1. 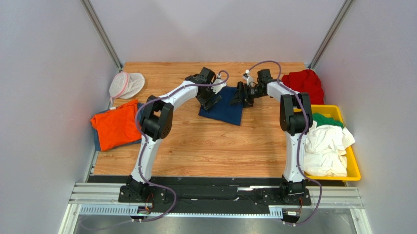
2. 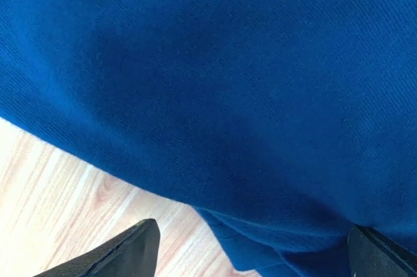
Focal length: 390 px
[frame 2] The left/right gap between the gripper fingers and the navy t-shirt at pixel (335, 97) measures 27 mm right.
